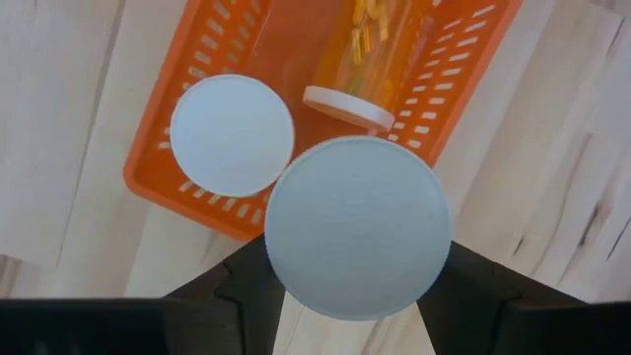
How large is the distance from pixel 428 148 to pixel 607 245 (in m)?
0.161

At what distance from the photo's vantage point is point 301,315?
0.670 ft

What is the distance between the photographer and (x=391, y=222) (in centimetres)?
7.7

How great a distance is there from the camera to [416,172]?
7.7 cm

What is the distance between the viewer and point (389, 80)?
5.70 inches

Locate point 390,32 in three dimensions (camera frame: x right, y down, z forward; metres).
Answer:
(0.035, -0.069, 0.149)

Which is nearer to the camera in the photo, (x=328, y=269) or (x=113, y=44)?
(x=328, y=269)

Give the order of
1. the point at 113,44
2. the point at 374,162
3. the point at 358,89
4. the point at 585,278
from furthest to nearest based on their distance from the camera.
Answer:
the point at 585,278, the point at 113,44, the point at 358,89, the point at 374,162

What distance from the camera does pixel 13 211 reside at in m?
0.191

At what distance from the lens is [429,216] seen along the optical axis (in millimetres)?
78

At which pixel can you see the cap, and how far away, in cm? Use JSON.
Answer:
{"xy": [359, 227], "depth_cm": 7.7}

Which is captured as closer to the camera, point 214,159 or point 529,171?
point 214,159

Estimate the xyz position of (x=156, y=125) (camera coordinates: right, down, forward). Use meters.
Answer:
(-0.064, -0.021, 0.126)

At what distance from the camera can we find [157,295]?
201 millimetres

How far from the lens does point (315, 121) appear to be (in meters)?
0.183

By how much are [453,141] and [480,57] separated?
0.236 feet

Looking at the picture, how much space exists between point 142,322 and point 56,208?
20.8 cm

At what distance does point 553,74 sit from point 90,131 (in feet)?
0.876
